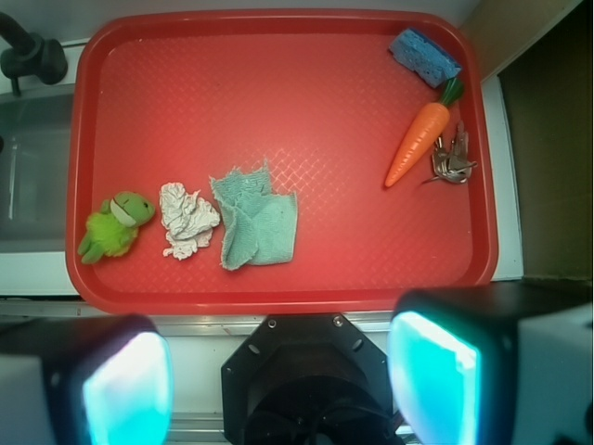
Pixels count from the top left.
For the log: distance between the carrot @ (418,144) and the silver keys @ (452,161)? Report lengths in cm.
It comes to 4.4 cm.
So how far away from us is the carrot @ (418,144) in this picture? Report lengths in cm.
The camera is 28.7 cm from the carrot @ (418,144).
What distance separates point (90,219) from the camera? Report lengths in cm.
The camera is 27.9 cm from point (90,219).
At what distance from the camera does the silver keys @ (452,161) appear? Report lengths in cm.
Its depth is about 29.8 cm.
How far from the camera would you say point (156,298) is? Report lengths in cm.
Roughly 28.3 cm.
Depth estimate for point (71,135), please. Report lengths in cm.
29.3 cm from the camera.
